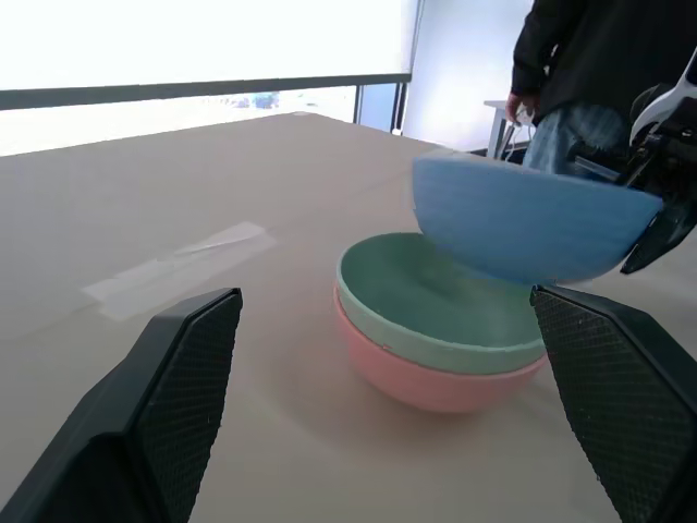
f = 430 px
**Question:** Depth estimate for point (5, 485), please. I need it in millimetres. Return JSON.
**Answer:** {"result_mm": 196}

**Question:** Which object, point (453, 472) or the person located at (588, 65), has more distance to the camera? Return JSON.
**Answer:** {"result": "person located at (588, 65)"}

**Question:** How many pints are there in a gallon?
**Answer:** Eight pints

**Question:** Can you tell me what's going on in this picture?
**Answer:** A blue bowl is held tilted by a dark gripper above a green bowl nested in a pink one, with the camera's own black gripper jaws in the foreground and a person standing behind.

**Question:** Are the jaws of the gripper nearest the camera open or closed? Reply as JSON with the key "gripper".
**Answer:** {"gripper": "open"}

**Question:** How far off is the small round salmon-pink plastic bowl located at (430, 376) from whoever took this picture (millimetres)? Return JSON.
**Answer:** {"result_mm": 213}

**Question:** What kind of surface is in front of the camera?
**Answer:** It is a broad, plain, light greyish-beige tabletop.

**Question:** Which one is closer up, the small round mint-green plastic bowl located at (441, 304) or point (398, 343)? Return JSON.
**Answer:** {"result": "point (398, 343)"}

